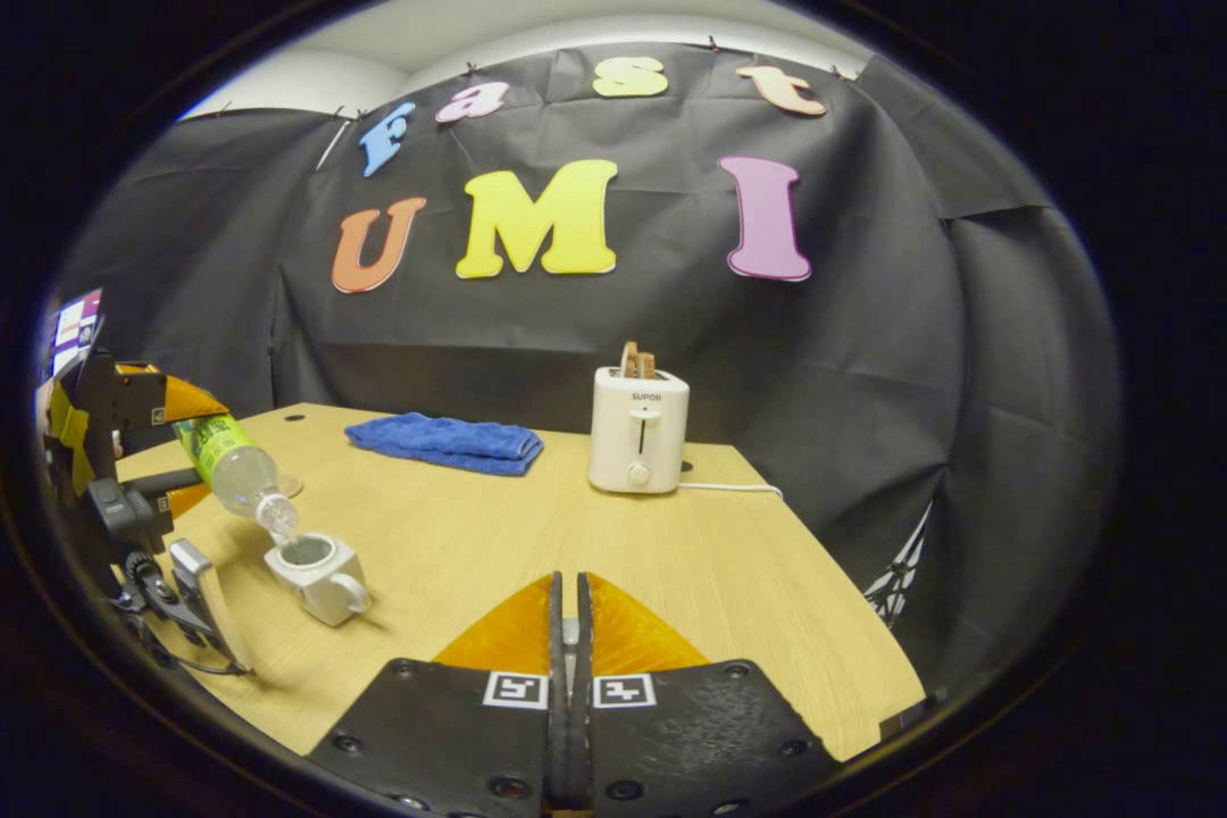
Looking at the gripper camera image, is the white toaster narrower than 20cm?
yes
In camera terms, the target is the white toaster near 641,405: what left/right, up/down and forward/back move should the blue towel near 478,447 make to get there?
24.0cm to the right, 7.1cm up, 12.0cm back
